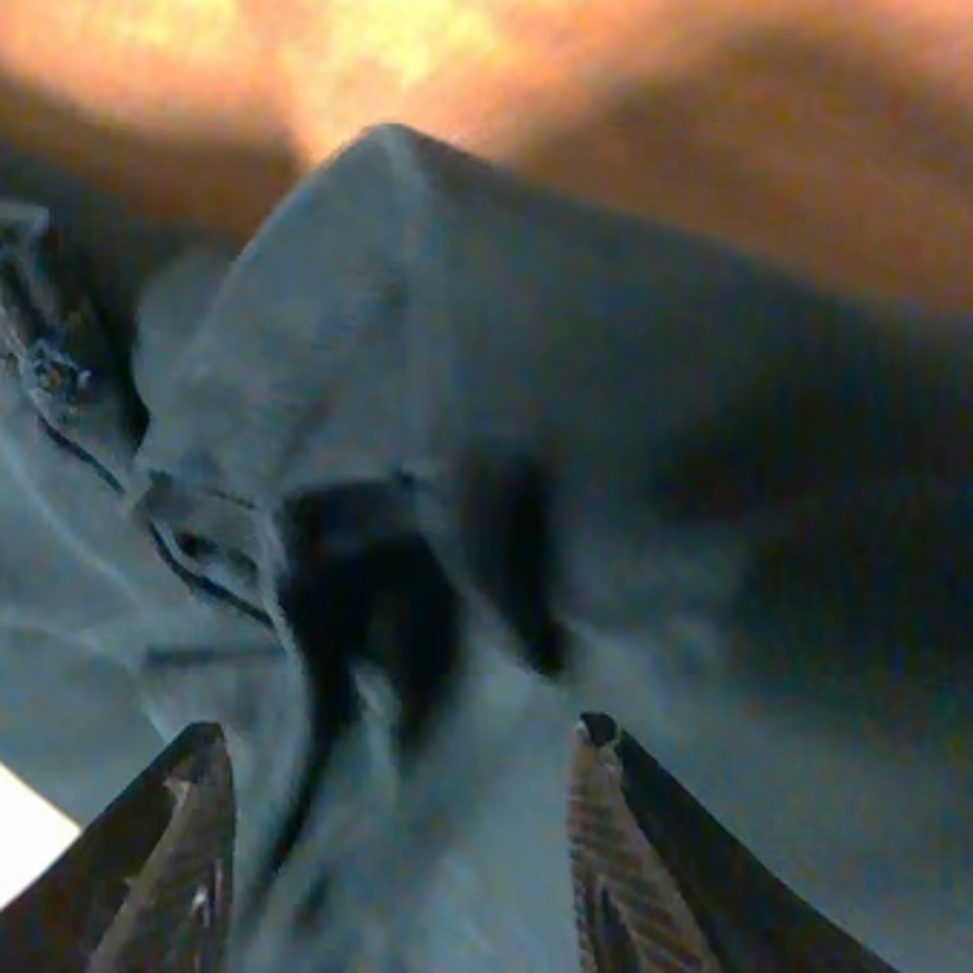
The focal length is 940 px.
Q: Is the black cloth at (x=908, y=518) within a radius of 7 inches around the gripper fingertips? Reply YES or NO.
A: YES
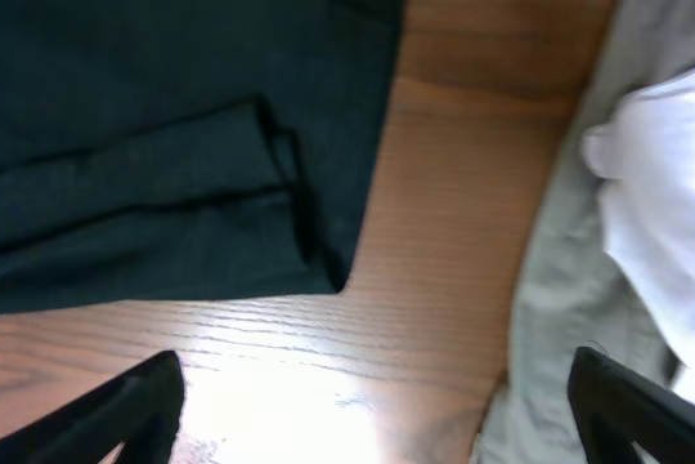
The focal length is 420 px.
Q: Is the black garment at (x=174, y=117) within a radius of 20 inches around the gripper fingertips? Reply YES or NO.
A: YES
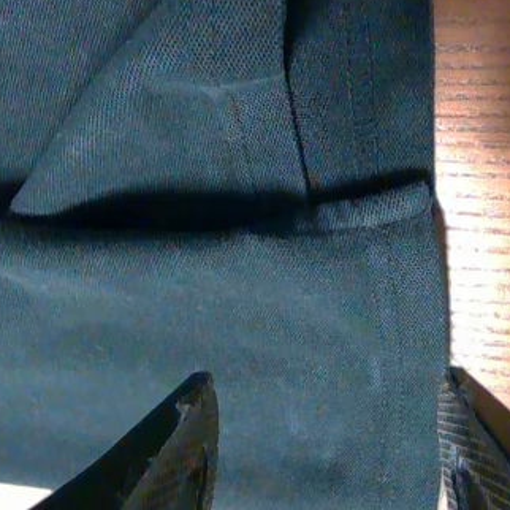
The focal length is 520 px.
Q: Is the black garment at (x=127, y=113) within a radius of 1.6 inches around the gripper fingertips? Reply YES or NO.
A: NO
